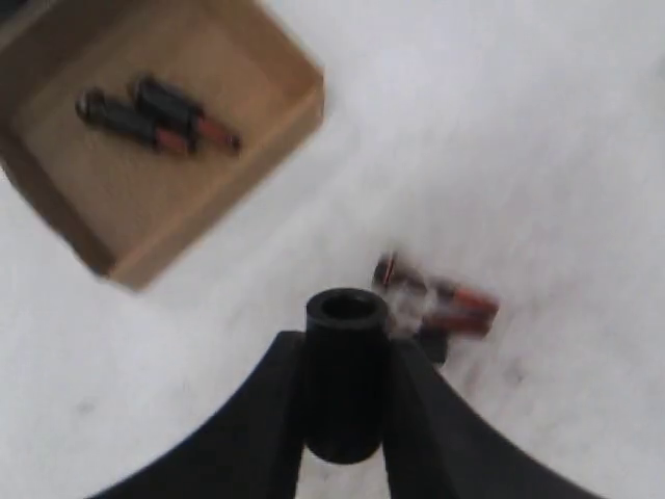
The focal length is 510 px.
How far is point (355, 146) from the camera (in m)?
0.35
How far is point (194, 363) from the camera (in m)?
0.31
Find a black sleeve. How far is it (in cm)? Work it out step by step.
Pixel: (345, 348)
Edge pixels: (341, 464), (349, 288)
Apparent span = sqrt((349 - 341)^2 + (464 - 288)^2) = 176 px
Physical span ≈ 3.7 cm
Distance = focal length * physical span / apparent span = 510 * 3.7 / 176 = 10.7 cm
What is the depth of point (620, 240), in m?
0.33
